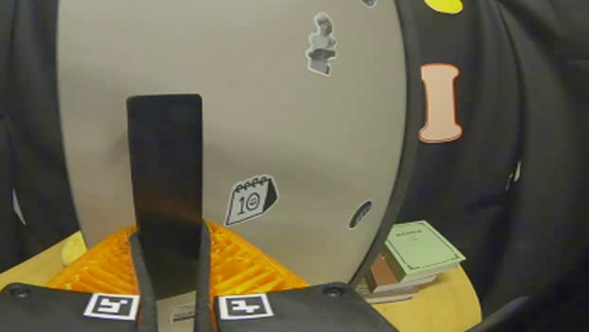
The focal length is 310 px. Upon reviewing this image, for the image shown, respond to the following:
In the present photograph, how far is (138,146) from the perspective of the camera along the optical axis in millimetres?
103

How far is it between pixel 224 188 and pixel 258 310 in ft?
0.325

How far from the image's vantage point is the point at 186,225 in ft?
0.414

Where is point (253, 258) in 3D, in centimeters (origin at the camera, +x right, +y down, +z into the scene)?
(-1.3, 3.8, 11.1)

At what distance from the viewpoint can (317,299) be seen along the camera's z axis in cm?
8.5

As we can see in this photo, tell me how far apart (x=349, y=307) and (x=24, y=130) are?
2.873 ft

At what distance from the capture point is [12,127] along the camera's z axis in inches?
22.81

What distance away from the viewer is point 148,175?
4.28 inches

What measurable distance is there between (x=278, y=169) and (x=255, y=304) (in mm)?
119

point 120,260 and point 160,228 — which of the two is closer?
point 120,260

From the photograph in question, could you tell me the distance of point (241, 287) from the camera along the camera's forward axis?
0.304 ft

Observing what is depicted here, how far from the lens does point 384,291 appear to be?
61.2cm

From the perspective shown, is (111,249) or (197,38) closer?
(111,249)

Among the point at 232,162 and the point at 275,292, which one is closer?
the point at 275,292

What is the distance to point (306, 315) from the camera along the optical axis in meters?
0.077

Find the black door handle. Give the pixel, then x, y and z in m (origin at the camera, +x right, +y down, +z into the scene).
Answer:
[164, 166], at (-0.049, 0.001, 0.112)

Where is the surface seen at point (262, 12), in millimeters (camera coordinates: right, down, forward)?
(-11, -95, 155)

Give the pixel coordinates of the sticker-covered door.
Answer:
(269, 83)
